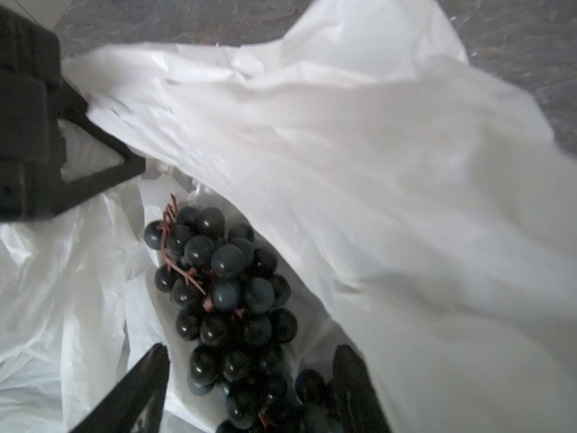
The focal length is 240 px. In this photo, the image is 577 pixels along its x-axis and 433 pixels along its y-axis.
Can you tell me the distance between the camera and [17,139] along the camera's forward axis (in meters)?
0.064

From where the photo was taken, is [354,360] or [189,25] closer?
[354,360]

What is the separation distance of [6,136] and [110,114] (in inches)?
1.81

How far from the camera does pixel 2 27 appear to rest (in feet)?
0.200

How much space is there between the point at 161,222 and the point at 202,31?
232 millimetres

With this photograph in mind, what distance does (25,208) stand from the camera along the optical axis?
71mm

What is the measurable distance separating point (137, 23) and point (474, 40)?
13.74 inches

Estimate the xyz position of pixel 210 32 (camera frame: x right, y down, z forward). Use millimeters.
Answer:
(-86, -188, 254)

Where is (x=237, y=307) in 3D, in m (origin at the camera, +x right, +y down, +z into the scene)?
(-0.028, 0.046, 0.127)

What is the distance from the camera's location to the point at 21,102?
2.54 inches

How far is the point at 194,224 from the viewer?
129mm

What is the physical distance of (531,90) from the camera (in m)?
0.196

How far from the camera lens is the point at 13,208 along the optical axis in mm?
66

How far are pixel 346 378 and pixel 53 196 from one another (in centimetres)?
12.8

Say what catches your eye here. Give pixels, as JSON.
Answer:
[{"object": "plastic bag", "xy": [370, 169]}]

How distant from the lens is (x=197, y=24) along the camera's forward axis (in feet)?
0.853

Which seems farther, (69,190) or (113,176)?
(113,176)
